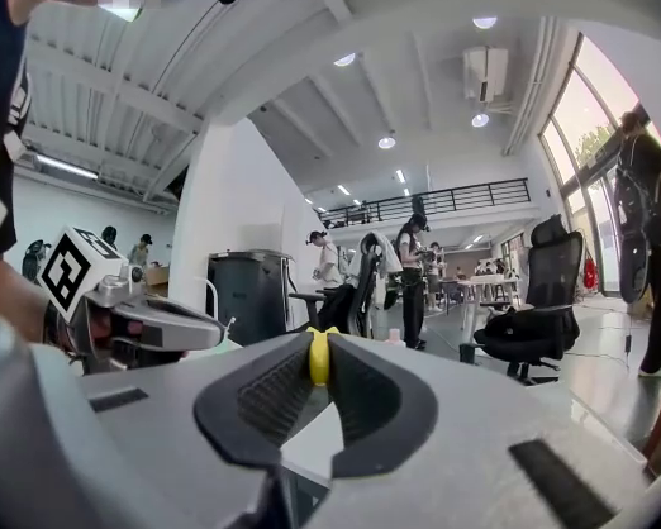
Is the point at column 294, row 149 in front of the point at column 179, row 230, as seen from the camera?

No

What distance separates the point at column 348, row 166 from the camera?

Roughly 611 centimetres

Which of these is closer to the viewer: the point at column 415, row 170 or the point at column 475, row 204?

The point at column 475, row 204

How much distance separates the camera from the point at column 385, row 228?

Roughly 607 centimetres

